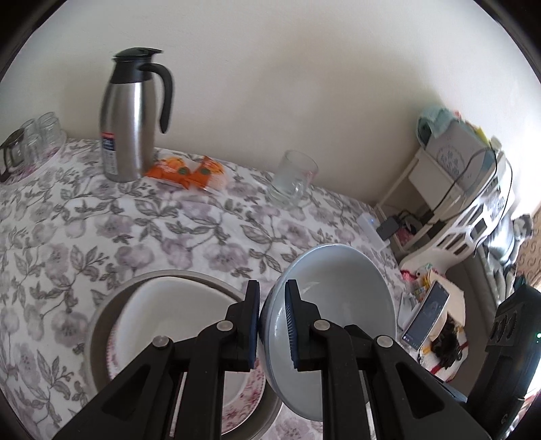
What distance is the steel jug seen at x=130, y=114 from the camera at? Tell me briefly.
26.7 cm or so.
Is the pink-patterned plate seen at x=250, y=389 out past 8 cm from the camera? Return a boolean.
True
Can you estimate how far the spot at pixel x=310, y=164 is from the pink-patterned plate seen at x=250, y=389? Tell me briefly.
Somewhere around 42.7 cm.
